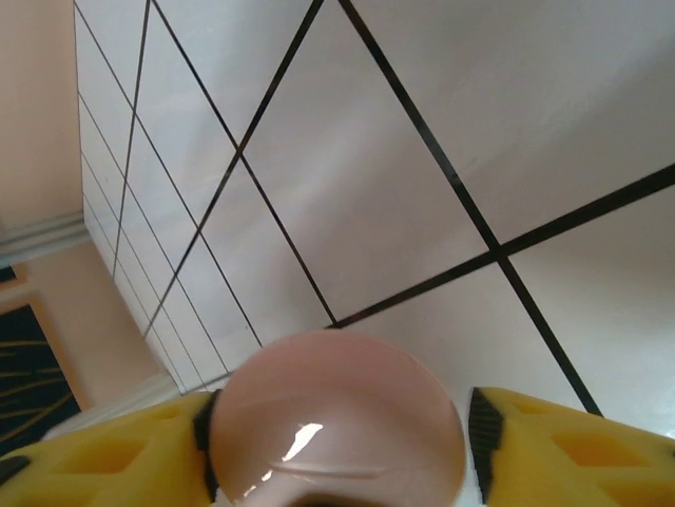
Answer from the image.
The spot at (383, 259): less than 37 centimeters from camera? yes
The spot at (369, 170): less than 30 centimeters from camera? yes
The spot at (207, 163): less than 50 centimeters from camera? yes
The spot at (251, 158): less than 30 centimeters from camera? yes
